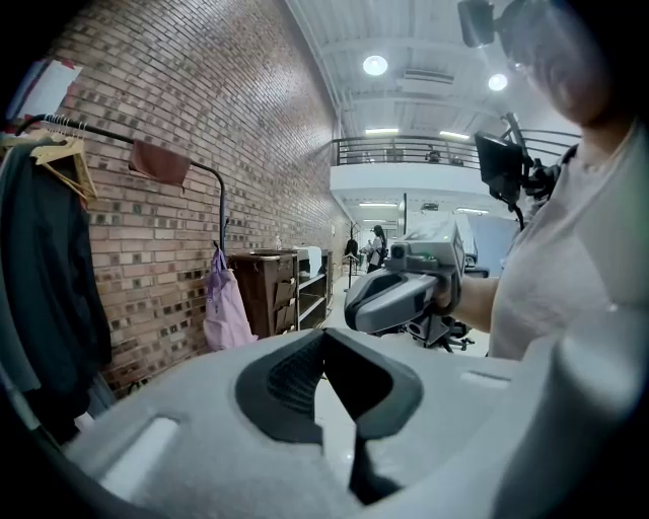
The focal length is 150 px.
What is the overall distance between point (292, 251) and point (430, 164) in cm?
388.1

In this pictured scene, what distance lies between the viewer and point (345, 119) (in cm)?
374.5

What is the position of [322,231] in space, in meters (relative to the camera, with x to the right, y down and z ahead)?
(-0.042, -0.533, 3.201)

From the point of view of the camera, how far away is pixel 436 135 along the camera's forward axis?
3427mm

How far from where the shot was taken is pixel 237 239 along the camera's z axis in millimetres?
1132

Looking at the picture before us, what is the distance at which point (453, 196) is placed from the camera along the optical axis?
9.716 feet

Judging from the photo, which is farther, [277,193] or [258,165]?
[277,193]

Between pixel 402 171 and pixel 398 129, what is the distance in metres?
2.29

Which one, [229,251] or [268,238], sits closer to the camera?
[229,251]

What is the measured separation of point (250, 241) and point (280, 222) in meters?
0.52

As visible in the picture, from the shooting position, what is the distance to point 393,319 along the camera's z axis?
0.14m

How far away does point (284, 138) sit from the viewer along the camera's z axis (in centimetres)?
156.4

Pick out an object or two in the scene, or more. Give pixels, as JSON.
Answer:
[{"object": "cloth", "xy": [159, 162]}]

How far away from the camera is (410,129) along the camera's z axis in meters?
3.66

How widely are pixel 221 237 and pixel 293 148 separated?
5.627 feet

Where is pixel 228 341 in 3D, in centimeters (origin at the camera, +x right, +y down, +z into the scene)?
(-50.1, 44.1, 66.2)

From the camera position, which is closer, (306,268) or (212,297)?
(212,297)

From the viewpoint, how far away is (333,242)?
4.09 metres
